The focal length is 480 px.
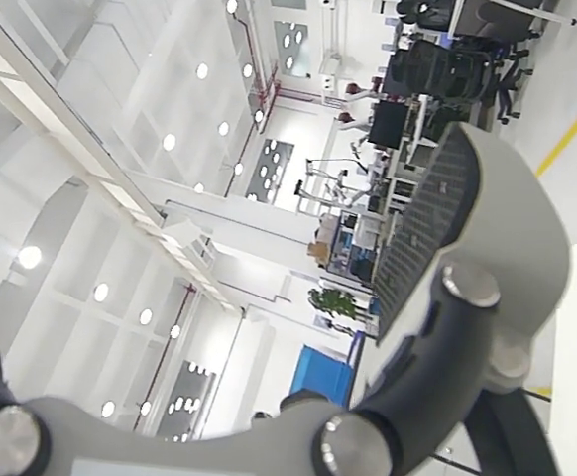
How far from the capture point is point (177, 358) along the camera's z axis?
7.039 m

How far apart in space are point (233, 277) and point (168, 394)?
183.5 cm

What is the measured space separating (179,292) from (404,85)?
424.3 centimetres

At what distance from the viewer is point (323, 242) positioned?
6019mm

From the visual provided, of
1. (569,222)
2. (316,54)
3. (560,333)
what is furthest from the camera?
(316,54)

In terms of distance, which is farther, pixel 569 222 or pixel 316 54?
pixel 316 54

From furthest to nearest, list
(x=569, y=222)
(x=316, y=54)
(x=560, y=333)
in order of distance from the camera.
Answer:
(x=316, y=54) > (x=569, y=222) > (x=560, y=333)

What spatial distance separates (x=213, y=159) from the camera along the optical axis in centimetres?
699.2

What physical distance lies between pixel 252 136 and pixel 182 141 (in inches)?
50.12

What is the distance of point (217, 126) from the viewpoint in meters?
6.923

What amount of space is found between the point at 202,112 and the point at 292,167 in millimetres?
1512

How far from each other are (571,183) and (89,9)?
4214 mm

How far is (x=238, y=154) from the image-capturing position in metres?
7.167

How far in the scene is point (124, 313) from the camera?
19.798 feet

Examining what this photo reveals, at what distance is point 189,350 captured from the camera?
7.069m

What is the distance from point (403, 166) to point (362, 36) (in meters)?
2.214

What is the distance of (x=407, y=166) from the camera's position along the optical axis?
5365mm

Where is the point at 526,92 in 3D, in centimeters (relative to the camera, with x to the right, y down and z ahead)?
(194.3, -119.9, 421.9)

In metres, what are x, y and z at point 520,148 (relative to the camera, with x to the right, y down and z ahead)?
(1.783, -0.719, 4.088)

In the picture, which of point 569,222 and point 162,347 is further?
point 162,347

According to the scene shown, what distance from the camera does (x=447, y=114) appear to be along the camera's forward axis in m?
5.136

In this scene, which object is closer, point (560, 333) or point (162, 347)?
point (560, 333)

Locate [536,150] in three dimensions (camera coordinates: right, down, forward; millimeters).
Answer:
(1692, -626, 3653)
